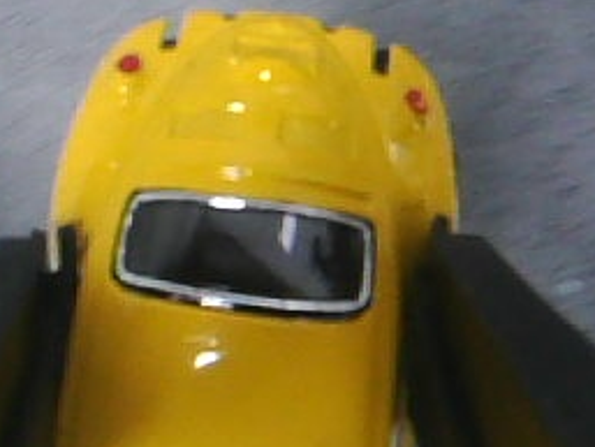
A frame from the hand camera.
The point at (112,434) appears at a camera distance of 11.2 cm.
The distance separating the point at (112,434) and the point at (401,211) is roughly 3.7 cm.
The actual distance between the point at (241,399) and the point at (68,239) is close to 2.6 cm.
The point at (262,137) sits 11.4 cm from the camera.
